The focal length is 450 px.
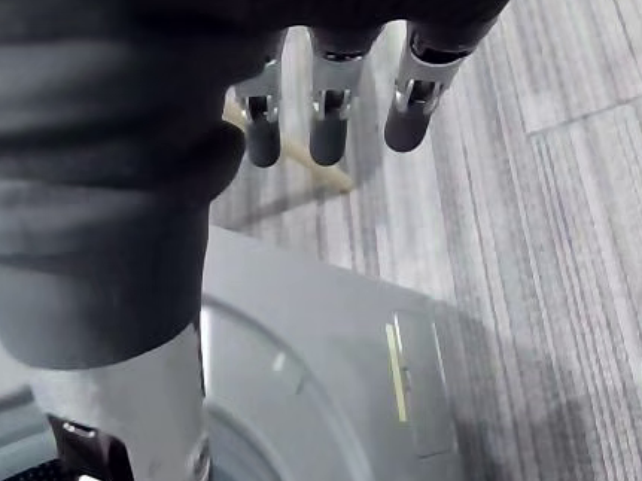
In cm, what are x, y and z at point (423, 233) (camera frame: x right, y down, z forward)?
(13.8, -1.1, 63.6)

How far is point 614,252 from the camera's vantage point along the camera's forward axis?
0.51 m

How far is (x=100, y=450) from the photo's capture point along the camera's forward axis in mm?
55

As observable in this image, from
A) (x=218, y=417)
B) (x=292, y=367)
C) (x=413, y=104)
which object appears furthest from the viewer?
(x=292, y=367)

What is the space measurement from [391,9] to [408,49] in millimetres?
61

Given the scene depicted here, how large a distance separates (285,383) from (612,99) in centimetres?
48.3

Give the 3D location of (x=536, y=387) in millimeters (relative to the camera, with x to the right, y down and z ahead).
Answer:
(230, 159, 516)

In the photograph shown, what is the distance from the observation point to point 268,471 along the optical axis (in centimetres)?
29.4

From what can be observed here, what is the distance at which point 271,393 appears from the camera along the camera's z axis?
31.0cm

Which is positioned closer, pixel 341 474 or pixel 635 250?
pixel 341 474

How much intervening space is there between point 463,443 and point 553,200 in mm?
298

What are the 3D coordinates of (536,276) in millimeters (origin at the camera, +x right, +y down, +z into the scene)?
(241, 40, 541)

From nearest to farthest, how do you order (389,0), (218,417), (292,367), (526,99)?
(389,0) < (218,417) < (292,367) < (526,99)

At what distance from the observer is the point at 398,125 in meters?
0.18

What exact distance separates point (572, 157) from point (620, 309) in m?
0.17

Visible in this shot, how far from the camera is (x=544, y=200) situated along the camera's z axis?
555 mm

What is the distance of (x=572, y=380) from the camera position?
499 mm

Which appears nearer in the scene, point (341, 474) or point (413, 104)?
point (413, 104)

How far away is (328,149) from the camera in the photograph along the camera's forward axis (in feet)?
0.64

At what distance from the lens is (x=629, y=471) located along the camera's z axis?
456 mm

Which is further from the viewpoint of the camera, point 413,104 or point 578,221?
point 578,221

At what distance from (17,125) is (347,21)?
6.1 centimetres

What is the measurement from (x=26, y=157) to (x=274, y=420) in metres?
0.30
